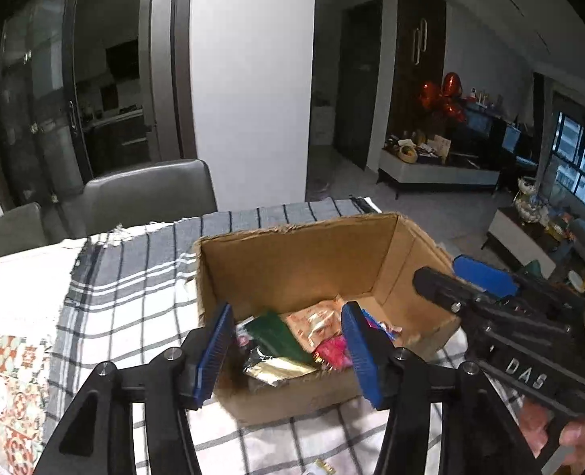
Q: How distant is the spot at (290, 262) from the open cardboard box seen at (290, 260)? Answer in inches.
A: 0.1
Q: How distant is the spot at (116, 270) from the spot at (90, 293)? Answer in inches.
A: 2.8
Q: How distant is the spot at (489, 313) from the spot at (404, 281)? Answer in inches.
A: 8.3
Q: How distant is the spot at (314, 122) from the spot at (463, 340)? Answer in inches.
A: 132.2
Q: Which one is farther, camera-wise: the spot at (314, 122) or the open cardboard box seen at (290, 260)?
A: spot at (314, 122)
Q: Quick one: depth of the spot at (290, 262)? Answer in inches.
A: 10.6
